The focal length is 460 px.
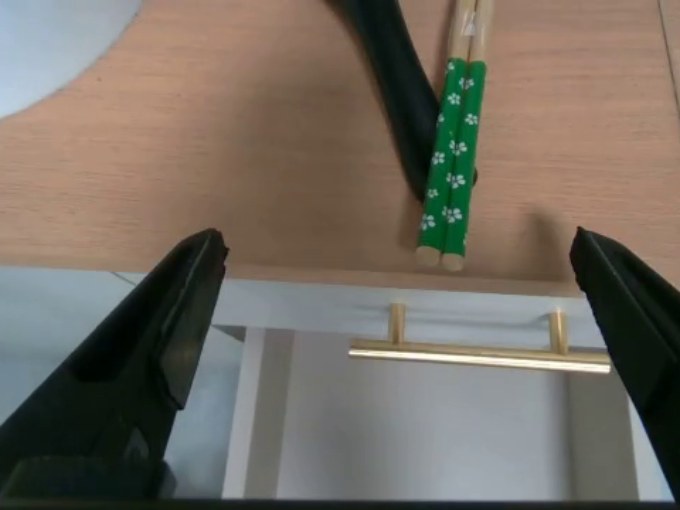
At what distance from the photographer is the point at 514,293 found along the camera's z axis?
5.94 inches

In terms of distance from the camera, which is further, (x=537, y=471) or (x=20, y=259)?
(x=537, y=471)

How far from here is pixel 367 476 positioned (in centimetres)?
52.7

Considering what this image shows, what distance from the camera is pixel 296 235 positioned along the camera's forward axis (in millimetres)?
166

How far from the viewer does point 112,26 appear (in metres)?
0.19

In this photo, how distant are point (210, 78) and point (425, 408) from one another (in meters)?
0.45

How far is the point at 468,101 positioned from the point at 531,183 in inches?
1.54

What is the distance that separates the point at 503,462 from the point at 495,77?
0.47 metres

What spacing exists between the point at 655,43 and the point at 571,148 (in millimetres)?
68

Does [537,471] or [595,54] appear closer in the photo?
[595,54]

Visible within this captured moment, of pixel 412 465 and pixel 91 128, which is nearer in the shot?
pixel 91 128

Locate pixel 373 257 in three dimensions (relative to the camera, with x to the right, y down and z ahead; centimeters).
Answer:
(1.2, 0.1, 16.1)

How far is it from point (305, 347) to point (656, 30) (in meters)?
0.46

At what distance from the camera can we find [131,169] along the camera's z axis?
0.18 metres

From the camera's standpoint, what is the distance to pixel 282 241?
0.17 meters

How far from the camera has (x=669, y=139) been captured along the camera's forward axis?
0.543ft

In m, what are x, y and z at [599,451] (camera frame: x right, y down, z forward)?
(0.259, 0.195, 0.440)

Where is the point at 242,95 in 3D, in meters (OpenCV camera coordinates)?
(-0.040, -0.066, 0.193)

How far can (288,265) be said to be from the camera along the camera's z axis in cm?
16.2

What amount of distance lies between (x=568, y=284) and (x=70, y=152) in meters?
0.20

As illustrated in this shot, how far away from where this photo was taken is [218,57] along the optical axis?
0.665ft
